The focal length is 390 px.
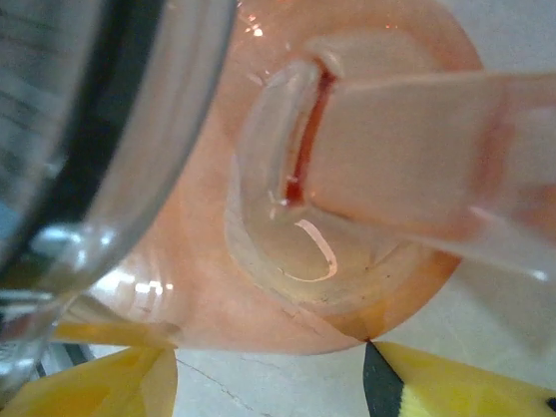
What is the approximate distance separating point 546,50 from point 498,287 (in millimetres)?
55

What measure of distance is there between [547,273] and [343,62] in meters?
0.078

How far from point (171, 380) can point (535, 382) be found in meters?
0.080

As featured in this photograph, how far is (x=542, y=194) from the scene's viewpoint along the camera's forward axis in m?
0.088

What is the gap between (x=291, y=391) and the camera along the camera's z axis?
0.394 ft

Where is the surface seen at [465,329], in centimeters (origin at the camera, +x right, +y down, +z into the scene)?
(4.5, 2.9, 9.4)

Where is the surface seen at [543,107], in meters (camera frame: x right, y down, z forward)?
(0.060, -0.023, 0.089)

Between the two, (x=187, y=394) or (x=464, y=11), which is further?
(x=187, y=394)

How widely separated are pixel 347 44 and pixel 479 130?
47 mm

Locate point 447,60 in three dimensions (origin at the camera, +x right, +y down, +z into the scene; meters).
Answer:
(0.044, -0.038, 0.102)

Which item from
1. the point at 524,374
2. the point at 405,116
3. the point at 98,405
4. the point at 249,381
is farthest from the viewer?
the point at 249,381

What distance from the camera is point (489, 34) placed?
0.097 m

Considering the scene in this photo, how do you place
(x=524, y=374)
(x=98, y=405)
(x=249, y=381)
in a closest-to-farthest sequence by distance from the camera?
(x=98, y=405)
(x=524, y=374)
(x=249, y=381)

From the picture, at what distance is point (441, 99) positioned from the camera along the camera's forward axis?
102 mm

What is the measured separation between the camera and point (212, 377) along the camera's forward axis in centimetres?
13.9

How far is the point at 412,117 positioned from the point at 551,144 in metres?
0.032

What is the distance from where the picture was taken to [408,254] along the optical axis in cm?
10.5

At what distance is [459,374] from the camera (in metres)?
0.073

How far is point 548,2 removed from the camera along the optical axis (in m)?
0.091

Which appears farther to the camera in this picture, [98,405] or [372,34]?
[372,34]

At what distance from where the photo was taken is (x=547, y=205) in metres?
0.087

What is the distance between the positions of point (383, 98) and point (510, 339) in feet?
0.224
